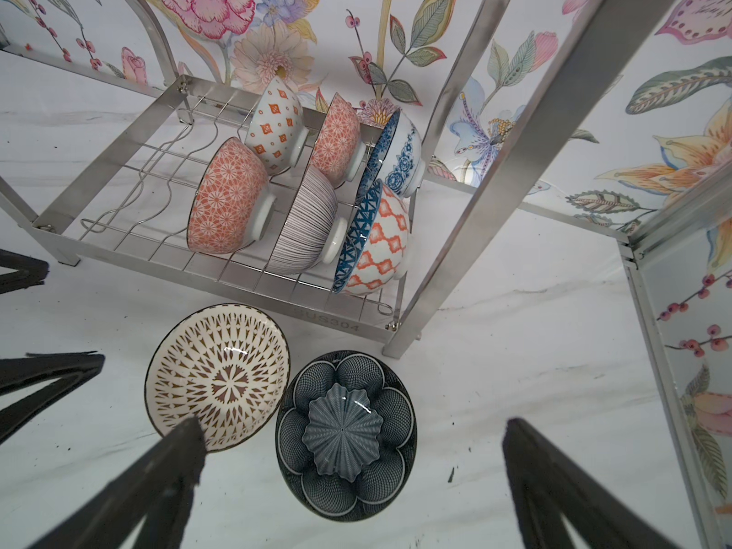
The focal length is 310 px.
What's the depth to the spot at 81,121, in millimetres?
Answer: Looks like 436 mm.
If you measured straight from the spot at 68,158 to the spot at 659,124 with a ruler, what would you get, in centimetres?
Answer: They're about 80 cm apart.
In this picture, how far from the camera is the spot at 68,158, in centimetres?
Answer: Maybe 40 cm.
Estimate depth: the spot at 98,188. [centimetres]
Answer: Estimated at 33 cm.
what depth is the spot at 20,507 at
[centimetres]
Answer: I'd say 24 cm.
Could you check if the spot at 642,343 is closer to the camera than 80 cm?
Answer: Yes.
